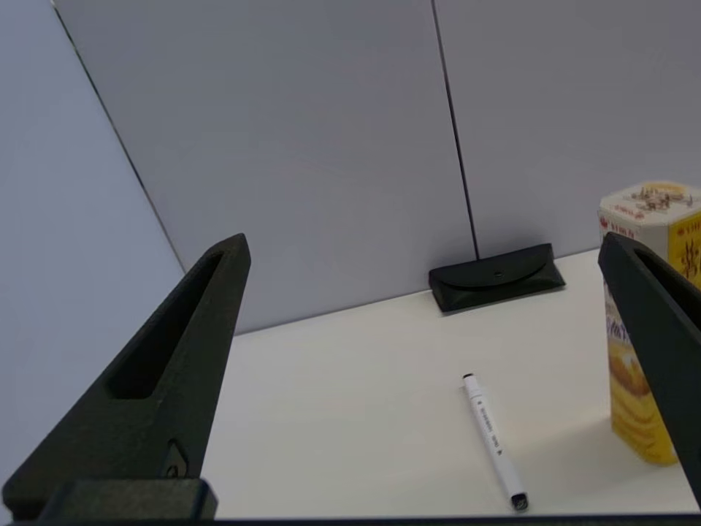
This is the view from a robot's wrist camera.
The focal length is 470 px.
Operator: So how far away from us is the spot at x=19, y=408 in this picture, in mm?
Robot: 401
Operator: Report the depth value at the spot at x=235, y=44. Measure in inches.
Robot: 21.8
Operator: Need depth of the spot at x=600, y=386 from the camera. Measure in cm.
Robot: 42.8
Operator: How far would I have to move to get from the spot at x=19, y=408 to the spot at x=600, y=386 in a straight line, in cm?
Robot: 50.6
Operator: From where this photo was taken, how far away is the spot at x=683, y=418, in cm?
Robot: 8.0
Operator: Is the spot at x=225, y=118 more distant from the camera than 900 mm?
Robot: no
